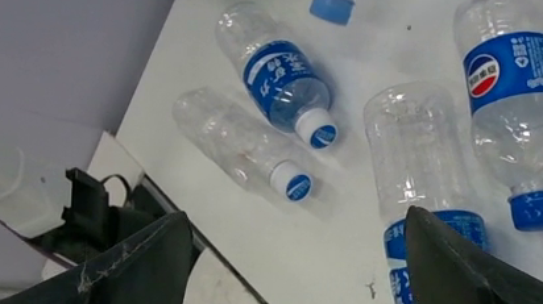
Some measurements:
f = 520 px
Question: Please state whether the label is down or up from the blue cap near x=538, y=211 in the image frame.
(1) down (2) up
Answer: (2) up

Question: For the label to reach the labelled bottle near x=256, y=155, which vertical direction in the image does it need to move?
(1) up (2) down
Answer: (2) down

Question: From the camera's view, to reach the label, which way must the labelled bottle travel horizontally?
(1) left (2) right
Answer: (2) right

